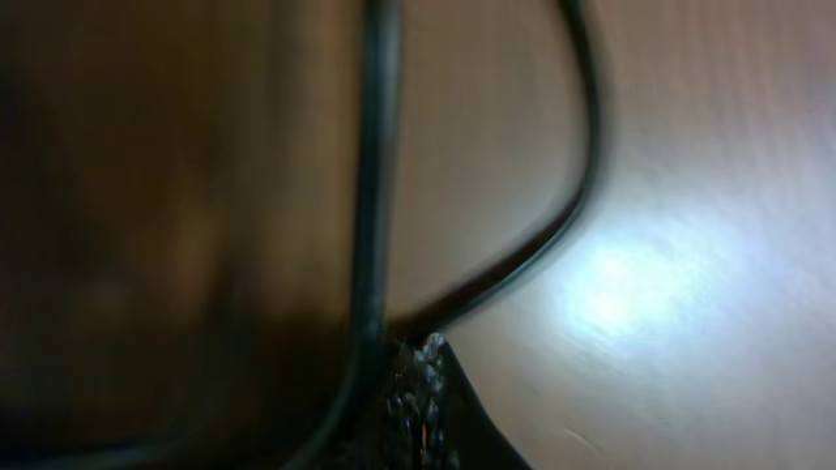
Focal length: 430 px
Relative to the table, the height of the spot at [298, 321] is 0 millimetres.
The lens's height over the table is 105 millimetres.
